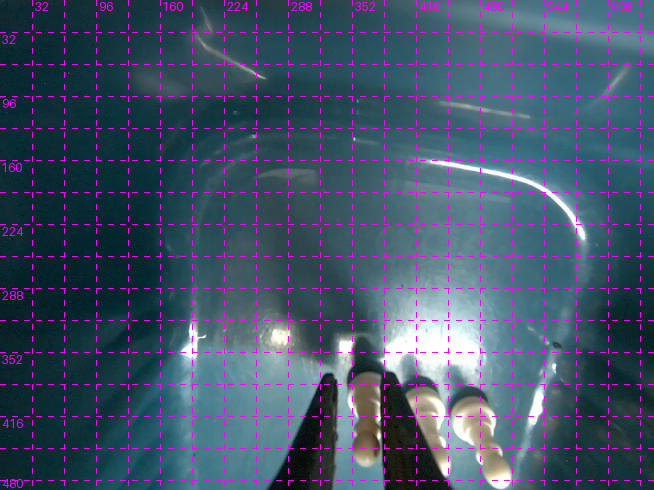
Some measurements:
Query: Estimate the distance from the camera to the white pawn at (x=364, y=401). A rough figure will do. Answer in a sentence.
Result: The camera is 10 cm from the white pawn at (x=364, y=401).
